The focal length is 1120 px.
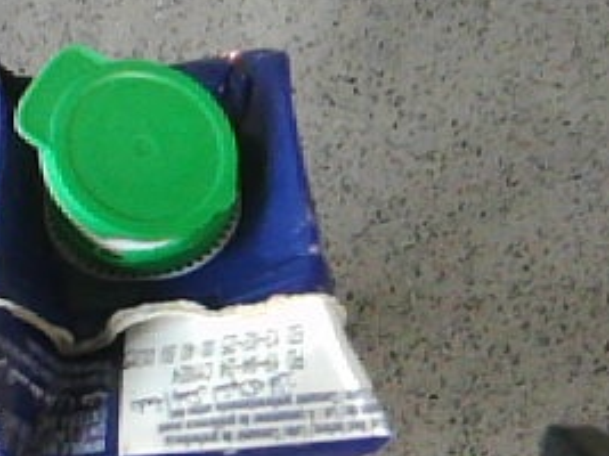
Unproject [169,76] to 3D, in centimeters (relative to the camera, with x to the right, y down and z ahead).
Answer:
(-2.1, -2.4, 17.5)

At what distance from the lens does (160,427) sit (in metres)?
0.15

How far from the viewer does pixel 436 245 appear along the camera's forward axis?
39.5cm

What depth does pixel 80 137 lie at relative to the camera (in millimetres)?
167

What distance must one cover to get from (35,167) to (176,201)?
0.079ft

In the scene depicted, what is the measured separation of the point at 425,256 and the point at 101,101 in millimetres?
236

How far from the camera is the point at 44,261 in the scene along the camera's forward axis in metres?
0.17

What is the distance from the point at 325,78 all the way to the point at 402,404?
11.8 cm

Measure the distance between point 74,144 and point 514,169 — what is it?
26.7cm

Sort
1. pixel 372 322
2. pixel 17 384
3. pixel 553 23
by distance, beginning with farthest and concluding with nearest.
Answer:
1. pixel 553 23
2. pixel 372 322
3. pixel 17 384

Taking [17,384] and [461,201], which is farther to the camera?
[461,201]

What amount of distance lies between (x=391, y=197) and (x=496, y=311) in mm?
53

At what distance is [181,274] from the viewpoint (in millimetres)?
174

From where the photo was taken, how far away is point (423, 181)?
40.1 cm

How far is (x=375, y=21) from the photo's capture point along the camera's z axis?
41.4cm

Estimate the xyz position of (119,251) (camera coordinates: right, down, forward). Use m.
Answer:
(-0.028, 0.004, 0.169)

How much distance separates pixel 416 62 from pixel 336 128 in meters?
0.04

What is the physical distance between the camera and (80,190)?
0.537 ft

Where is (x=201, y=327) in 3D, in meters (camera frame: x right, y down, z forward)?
(-0.015, 0.015, 0.166)

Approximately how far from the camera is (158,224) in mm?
167

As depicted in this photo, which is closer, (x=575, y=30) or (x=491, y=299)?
(x=491, y=299)

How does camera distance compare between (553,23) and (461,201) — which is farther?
(553,23)

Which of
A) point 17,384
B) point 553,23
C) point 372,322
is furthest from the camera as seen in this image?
point 553,23
